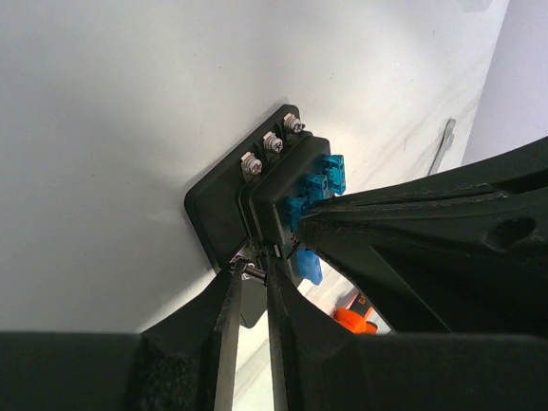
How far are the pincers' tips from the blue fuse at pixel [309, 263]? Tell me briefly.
About 3.0 centimeters.
